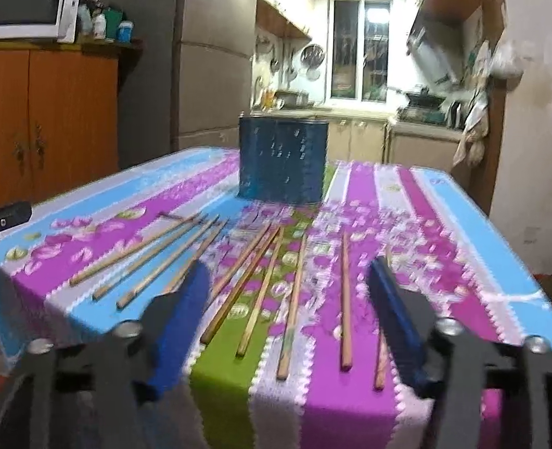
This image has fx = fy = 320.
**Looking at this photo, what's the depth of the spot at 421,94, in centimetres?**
That's 209.8 centimetres.

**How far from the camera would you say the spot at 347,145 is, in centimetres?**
It's roughly 321.3 centimetres from the lens.

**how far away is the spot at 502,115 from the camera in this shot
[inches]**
It's roughly 48.0 inches from the lens.

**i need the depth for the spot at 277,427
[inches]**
I'd estimate 7.4 inches.

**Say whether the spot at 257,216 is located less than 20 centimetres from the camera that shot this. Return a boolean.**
false

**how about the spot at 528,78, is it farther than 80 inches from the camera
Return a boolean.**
false

